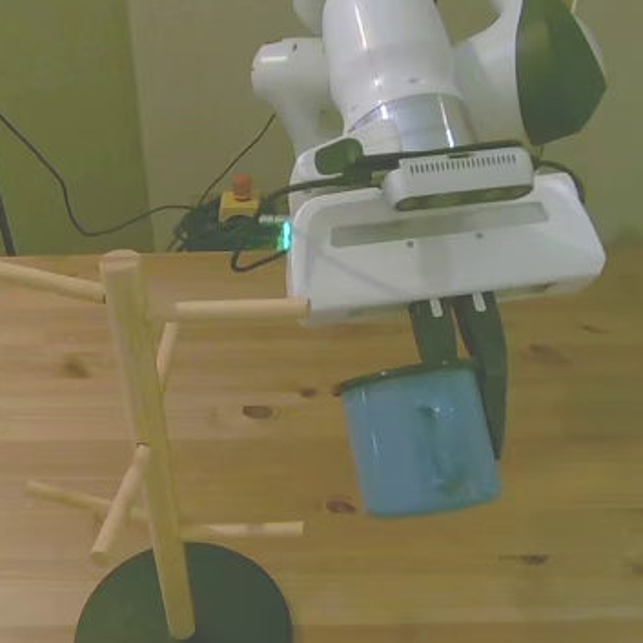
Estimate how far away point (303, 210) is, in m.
0.44
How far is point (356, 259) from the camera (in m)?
0.44
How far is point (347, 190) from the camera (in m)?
0.44
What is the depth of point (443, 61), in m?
0.47
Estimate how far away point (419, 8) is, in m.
0.48
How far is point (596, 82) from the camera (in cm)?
50.0
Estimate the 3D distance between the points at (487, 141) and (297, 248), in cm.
19.8
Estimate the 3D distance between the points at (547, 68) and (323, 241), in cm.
20.9
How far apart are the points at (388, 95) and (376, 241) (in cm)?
9.5
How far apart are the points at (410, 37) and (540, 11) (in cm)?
11.4
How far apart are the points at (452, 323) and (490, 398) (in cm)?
4.9
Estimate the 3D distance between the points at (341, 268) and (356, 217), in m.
0.04
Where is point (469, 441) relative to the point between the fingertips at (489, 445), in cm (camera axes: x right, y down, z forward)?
-1.0, -0.1, 0.6
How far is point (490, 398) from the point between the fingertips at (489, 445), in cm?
2.8
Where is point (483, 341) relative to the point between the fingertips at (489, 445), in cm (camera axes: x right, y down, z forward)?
0.1, -6.0, 1.1
